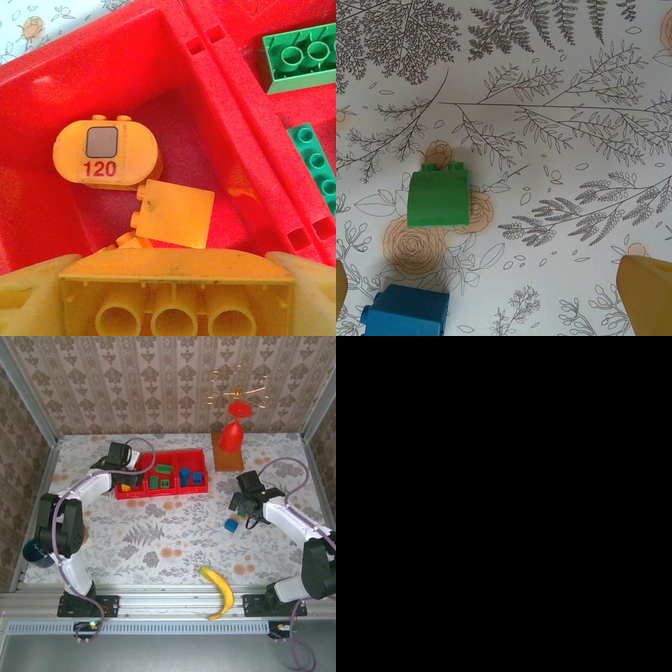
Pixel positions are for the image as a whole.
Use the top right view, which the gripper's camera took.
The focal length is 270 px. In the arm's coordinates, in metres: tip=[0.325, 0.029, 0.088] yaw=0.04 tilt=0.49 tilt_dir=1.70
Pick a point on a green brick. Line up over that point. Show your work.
Green brick: at (439, 200)
Where the gripper would land: (486, 231)
Offset right in the picture ≈ -0.023 m
Offset up in the picture ≈ 0.022 m
Picture right, in the arm's axes = (cos(yaw), sin(yaw)) = (cos(0.04), sin(0.04)) = (0.999, 0.040)
Picture up, in the arm's axes = (-sin(yaw), cos(yaw)) = (-0.040, 0.999)
Move = offset right × picture right + offset up × picture up = -0.023 × (0.999, 0.040) + 0.022 × (-0.040, 0.999) = (-0.024, 0.021) m
Target = tip + move = (0.325, 0.029) + (-0.024, 0.021) = (0.301, 0.050) m
Distance to move = √((-0.024)² + 0.021²) = 0.032 m
Lined up before moving (within 0.02 m)? 0.032 ≥ 0.02, so no
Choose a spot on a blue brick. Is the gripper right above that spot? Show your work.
Blue brick: at (406, 315)
Where the gripper would land: (486, 231)
Offset right in the picture ≈ -0.040 m
Offset up in the picture ≈ -0.036 m
Picture right, in the arm's axes = (cos(yaw), sin(yaw)) = (cos(0.04), sin(0.04)) = (0.999, 0.040)
Picture up, in the arm's axes = (-sin(yaw), cos(yaw)) = (-0.040, 0.999)
Move = offset right × picture right + offset up × picture up = -0.040 × (0.999, 0.040) + (-0.036) × (-0.040, 0.999) = (-0.039, -0.038) m
Target = tip + move = (0.325, 0.029) + (-0.039, -0.038) = (0.286, -0.009) m
Distance to move = √((-0.039)² + (-0.038)²) = 0.054 m
Lined up (within 0.02 m)? 0.054 ≥ 0.02, so no
